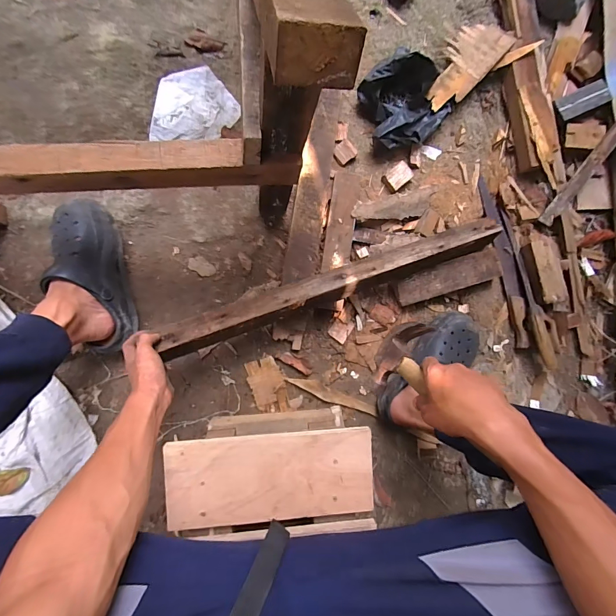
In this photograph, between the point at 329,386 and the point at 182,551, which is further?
the point at 329,386

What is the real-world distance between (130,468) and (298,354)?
1.334 feet

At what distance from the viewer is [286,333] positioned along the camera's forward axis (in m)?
0.718

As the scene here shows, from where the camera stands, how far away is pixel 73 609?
9.66 inches

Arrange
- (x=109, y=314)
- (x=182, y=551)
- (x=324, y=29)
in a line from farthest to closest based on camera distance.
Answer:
1. (x=109, y=314)
2. (x=182, y=551)
3. (x=324, y=29)

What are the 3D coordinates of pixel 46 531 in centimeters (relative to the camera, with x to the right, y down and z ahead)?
(-21.7, 18.6, 29.6)

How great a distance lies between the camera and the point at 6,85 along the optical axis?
26.32 inches

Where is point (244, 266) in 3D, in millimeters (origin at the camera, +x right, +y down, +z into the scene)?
(-130, -83, 722)

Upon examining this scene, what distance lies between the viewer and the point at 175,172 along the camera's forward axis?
466 millimetres

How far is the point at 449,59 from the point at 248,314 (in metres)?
0.708

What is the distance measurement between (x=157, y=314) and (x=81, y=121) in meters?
0.398

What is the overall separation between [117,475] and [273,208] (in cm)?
54.1

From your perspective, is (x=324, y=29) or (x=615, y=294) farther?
(x=615, y=294)

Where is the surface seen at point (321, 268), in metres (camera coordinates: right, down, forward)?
(0.028, -0.081, 0.729)

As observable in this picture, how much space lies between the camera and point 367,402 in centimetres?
74.8

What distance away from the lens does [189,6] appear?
72.6 cm

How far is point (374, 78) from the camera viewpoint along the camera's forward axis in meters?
0.689

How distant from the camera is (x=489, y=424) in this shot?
0.329 meters

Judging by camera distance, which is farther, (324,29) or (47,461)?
(47,461)

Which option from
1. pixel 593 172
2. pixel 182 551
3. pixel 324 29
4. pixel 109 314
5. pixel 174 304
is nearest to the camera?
pixel 324 29

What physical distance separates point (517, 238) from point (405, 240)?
0.273 m

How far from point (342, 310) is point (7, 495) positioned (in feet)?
2.341

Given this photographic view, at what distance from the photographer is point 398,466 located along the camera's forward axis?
75.9 centimetres
